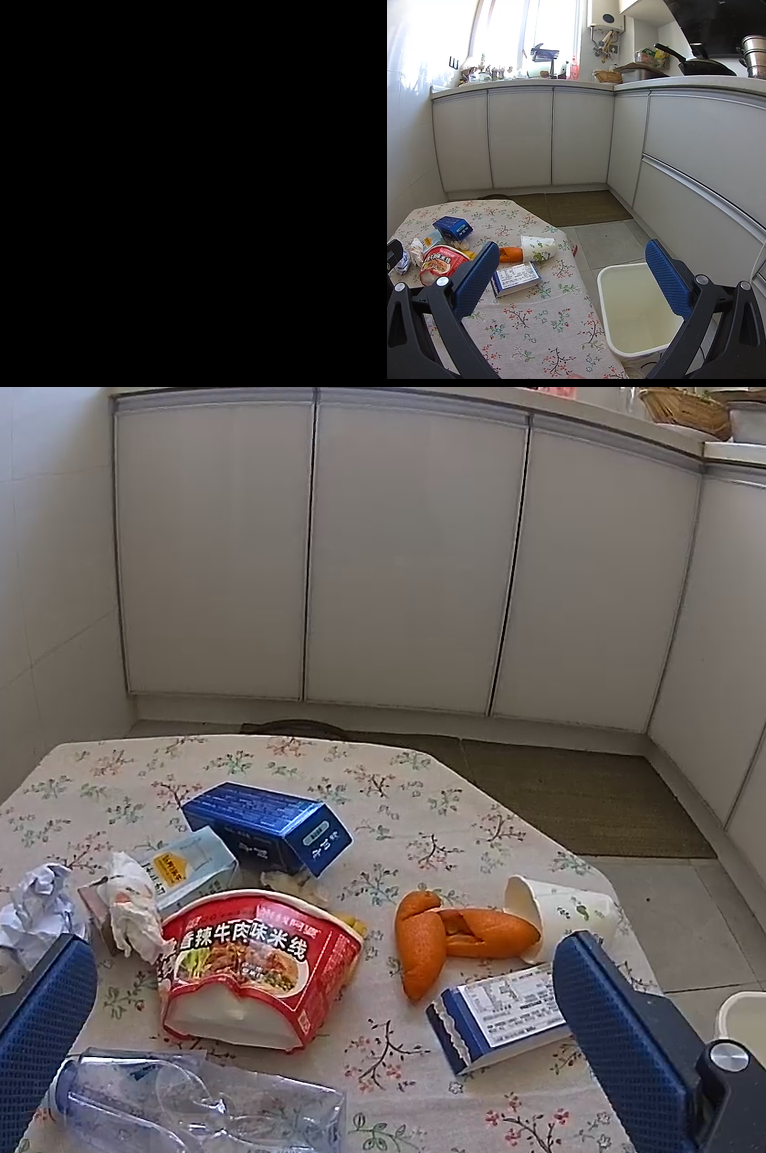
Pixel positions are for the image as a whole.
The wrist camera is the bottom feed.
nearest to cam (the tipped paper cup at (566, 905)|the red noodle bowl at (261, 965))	The red noodle bowl
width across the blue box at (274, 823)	0.064 metres
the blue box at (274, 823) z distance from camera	0.424 metres
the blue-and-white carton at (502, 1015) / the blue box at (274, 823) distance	0.216 metres
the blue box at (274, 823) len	0.141 metres
